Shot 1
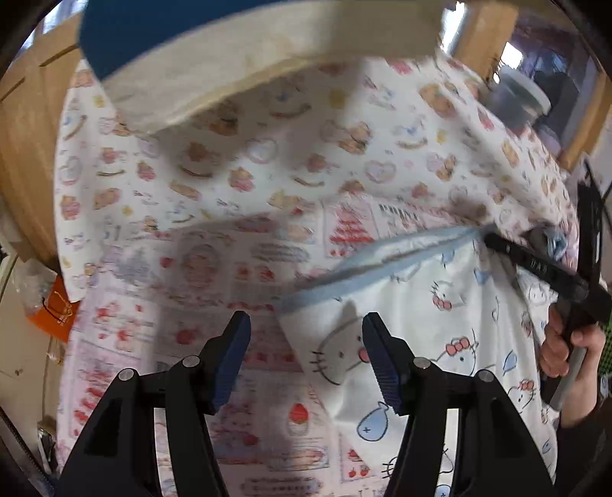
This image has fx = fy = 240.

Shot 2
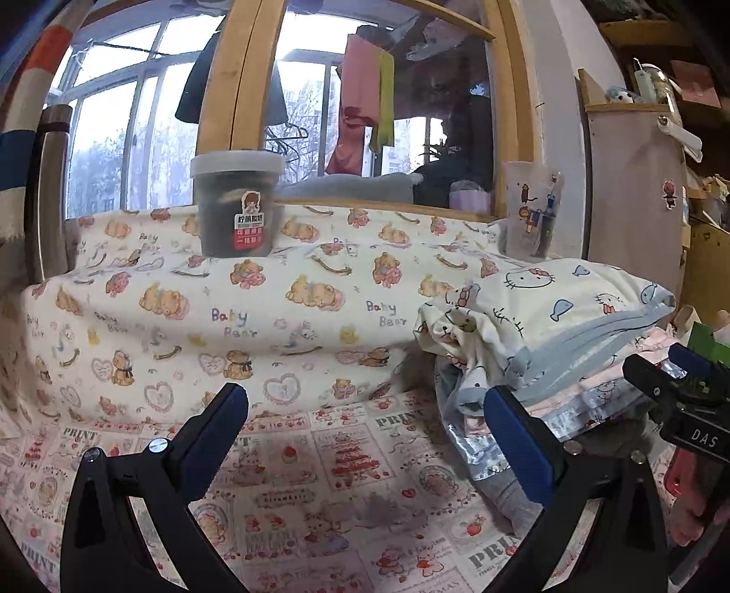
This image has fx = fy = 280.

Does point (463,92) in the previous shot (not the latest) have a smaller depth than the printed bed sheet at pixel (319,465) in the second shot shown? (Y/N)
N
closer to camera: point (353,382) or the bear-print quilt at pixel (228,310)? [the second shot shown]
the bear-print quilt at pixel (228,310)
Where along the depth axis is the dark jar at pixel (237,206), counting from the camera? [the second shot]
roughly 0.231 meters
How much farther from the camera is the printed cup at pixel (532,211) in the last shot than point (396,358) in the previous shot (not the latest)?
0.282 meters
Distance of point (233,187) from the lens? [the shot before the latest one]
roughly 0.250 meters
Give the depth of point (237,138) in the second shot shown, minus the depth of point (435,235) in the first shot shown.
0.101 meters
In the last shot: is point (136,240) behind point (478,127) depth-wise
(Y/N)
N
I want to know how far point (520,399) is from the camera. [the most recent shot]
roughly 0.160 meters
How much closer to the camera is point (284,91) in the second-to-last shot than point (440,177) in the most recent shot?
0.439 meters
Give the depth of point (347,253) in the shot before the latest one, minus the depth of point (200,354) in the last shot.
-0.034 meters
